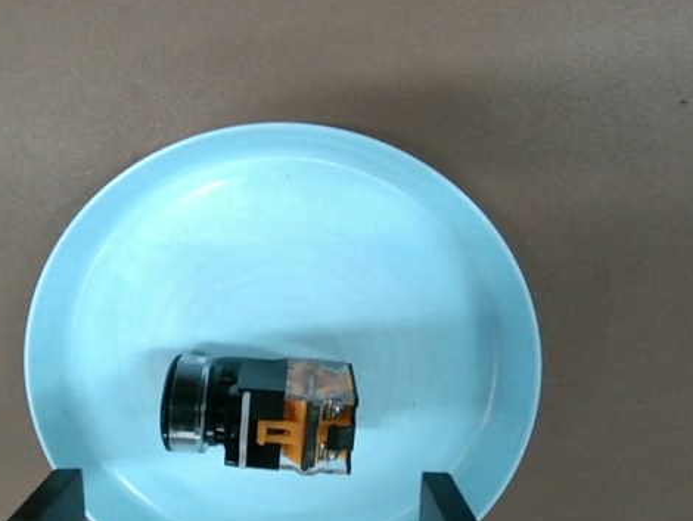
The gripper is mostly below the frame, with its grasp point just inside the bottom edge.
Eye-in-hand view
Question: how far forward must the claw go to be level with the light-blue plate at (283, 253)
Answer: About 51 mm.

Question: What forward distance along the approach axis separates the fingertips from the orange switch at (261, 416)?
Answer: About 28 mm.

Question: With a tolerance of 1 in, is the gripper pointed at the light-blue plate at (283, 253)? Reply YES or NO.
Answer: NO.

